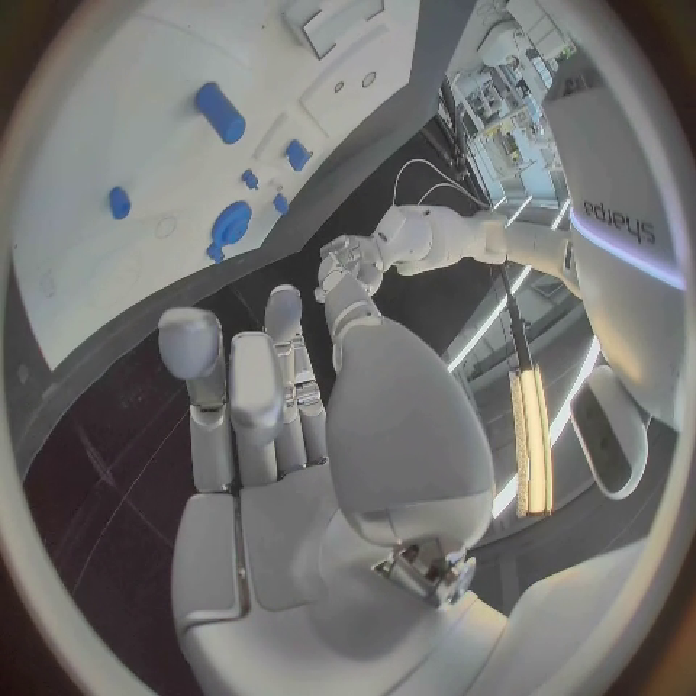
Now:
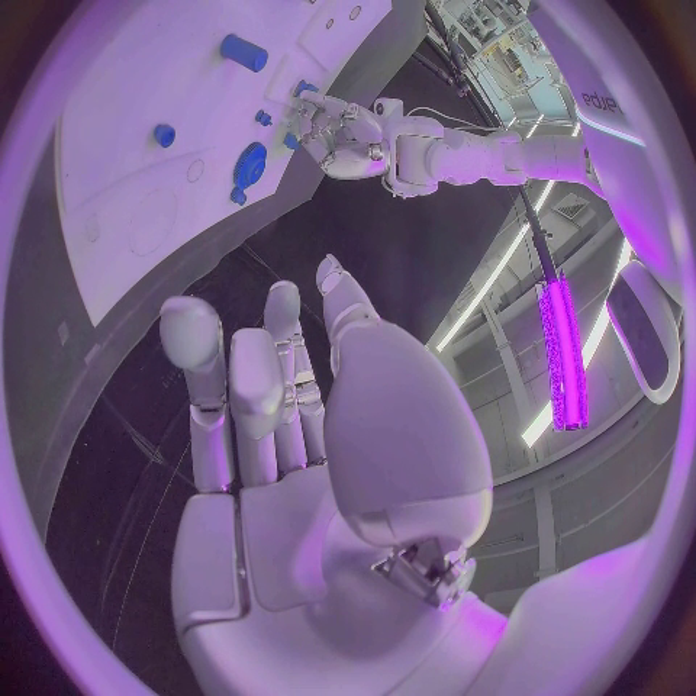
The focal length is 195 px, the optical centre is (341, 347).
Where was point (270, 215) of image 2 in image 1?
[252, 266]
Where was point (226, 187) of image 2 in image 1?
[202, 243]
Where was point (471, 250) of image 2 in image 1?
[450, 323]
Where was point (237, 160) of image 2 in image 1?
[215, 218]
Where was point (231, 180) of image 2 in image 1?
[208, 237]
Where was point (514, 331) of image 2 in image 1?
[484, 399]
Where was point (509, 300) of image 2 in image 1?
[482, 369]
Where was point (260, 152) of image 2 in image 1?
[244, 212]
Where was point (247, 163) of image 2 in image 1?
[227, 221]
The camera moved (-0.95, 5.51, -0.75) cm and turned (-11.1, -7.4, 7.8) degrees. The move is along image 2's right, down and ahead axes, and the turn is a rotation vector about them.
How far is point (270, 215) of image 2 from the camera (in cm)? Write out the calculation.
In image 1: (252, 266)
Lens distortion: too large to triangulate
Depth ≈ 45.8 cm
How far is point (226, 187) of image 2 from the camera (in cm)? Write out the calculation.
In image 1: (202, 243)
Lens distortion: too large to triangulate
Depth ≈ 21.2 cm
